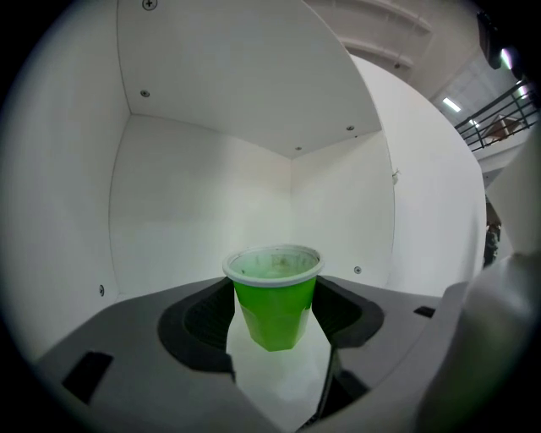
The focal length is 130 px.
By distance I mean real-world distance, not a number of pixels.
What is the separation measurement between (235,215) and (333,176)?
22.6 centimetres

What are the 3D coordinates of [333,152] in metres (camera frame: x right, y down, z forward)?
(0.139, -0.140, 0.253)

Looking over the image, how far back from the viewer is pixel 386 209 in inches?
7.02

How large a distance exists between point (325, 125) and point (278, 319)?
0.28 metres

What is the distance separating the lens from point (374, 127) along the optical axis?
16.9 centimetres

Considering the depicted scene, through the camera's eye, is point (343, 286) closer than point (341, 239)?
Yes

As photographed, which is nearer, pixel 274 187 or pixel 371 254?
pixel 371 254

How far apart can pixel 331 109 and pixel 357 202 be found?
0.560ft

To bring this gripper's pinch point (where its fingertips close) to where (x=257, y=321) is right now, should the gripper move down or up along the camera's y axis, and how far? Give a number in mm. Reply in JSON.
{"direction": "down", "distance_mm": 23}

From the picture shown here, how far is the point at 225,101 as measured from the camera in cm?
14.5

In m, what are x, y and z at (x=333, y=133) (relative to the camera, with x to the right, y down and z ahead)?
(0.123, -0.163, 0.214)

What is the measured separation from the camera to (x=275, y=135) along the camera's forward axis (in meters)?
0.24

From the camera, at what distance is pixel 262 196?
0.29 m

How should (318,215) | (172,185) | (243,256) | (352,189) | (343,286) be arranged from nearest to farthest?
(343,286) < (243,256) < (172,185) < (352,189) < (318,215)

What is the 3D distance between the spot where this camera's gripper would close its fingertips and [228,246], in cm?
16.4

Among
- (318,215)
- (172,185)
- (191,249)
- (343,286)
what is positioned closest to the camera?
(343,286)

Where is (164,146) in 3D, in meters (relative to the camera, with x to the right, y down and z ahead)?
(-0.181, -0.116, 0.163)

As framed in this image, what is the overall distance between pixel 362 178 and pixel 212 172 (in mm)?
285

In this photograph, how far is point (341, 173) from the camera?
0.24 metres

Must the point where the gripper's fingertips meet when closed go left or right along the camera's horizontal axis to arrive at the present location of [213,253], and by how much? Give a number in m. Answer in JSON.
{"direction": "left", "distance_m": 0.118}

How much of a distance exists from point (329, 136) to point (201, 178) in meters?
0.26

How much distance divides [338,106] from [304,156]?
172mm

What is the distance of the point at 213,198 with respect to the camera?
225 millimetres

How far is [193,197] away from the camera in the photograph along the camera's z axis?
0.20 m

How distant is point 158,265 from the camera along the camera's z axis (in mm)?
163

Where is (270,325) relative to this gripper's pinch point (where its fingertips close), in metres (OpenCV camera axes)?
(-0.009, 0.023, -0.038)
